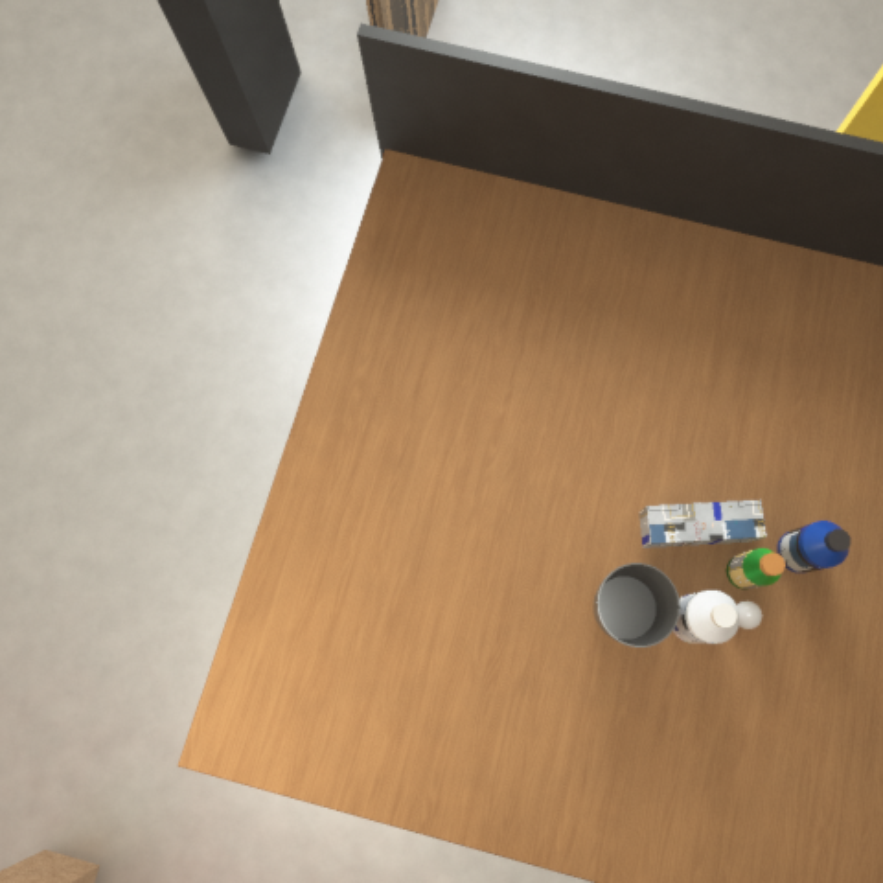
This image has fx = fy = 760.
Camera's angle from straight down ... 15 deg
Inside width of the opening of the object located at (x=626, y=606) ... 11 cm
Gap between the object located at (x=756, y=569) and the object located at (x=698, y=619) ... 5 cm
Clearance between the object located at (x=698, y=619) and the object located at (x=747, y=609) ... 2 cm
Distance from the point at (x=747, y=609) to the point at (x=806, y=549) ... 12 cm
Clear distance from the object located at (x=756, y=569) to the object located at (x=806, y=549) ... 3 cm
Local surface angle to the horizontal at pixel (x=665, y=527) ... 0 deg
